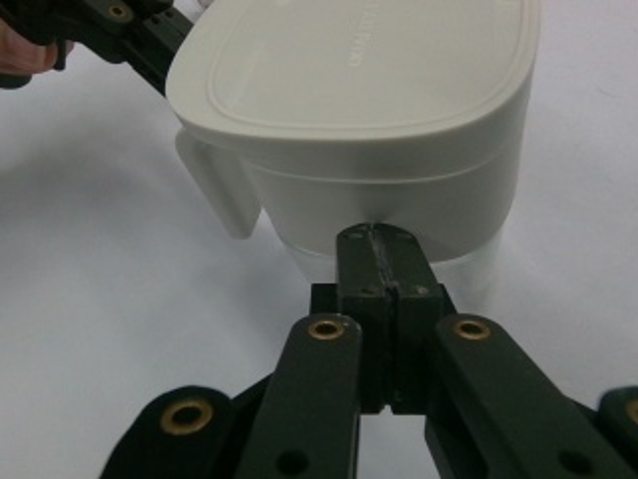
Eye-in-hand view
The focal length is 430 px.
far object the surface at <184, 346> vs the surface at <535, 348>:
surface at <184, 346>
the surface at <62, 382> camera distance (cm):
21
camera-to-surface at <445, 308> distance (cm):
8
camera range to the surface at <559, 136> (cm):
21
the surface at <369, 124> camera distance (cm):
8
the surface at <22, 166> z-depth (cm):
31
